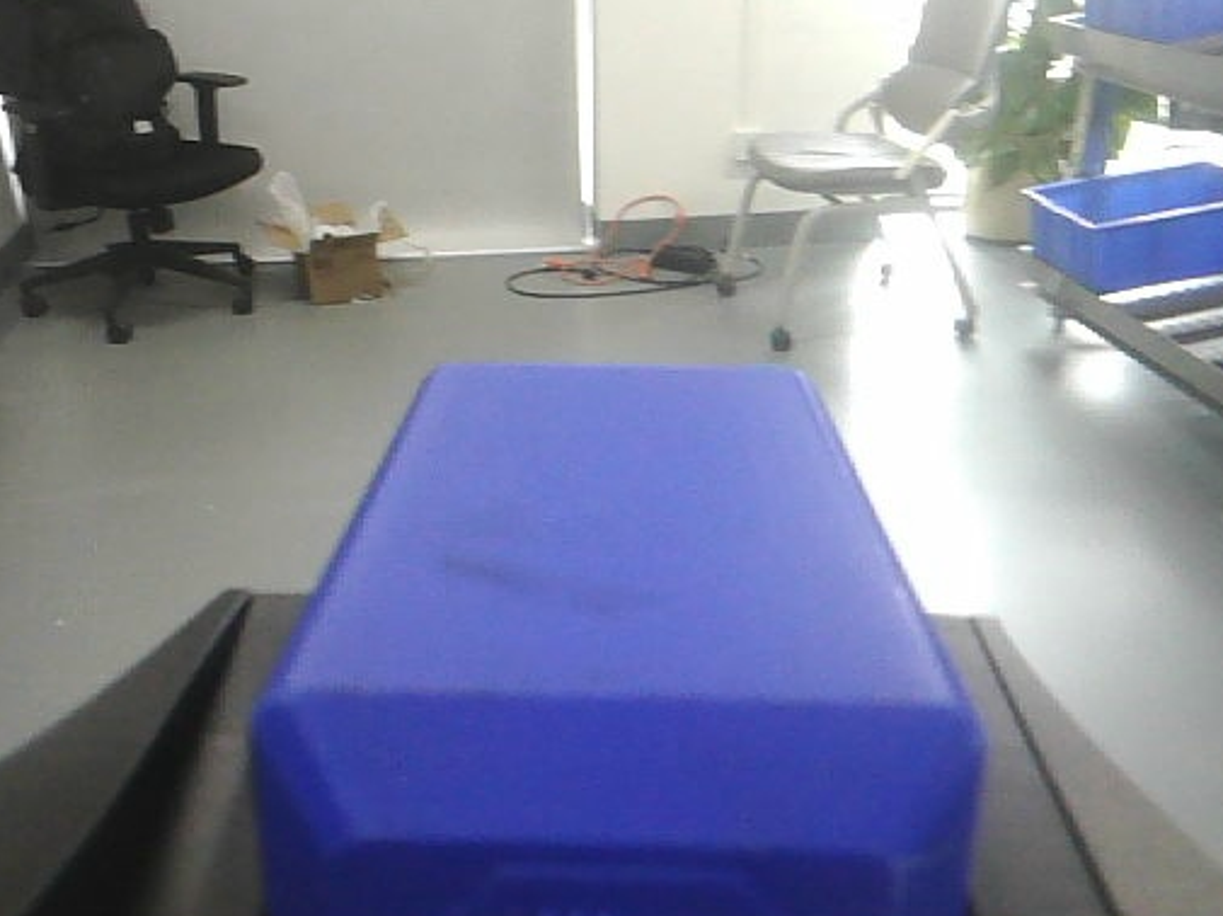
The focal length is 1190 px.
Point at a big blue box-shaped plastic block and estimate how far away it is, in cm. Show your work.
Position in the image: (613, 733)
Edge pixels: (255, 712), (972, 712)
Apparent size = 972 − 255 = 717 px
Real size ≈ 4.2 cm
Distance from the camera = focal length × real size / apparent size = 1190 × 4.2 / 717 = 7.0 cm
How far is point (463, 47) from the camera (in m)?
3.325
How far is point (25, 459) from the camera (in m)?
2.456
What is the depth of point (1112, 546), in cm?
205.4
